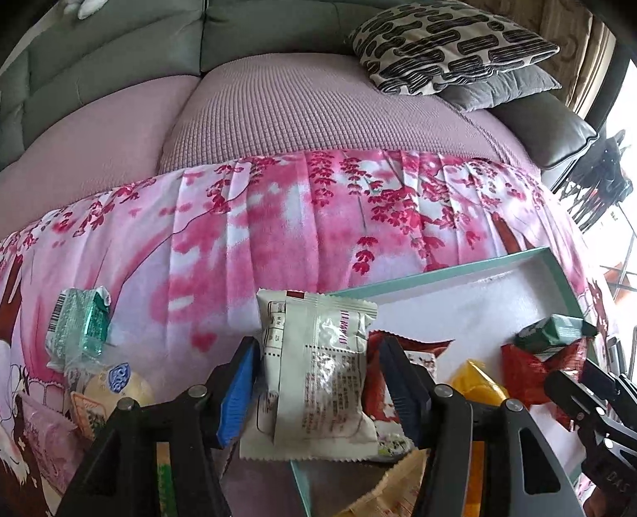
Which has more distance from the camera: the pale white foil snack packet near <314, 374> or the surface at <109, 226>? The surface at <109, 226>.
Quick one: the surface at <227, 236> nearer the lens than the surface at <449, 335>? No.
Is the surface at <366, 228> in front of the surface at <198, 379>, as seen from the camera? No.
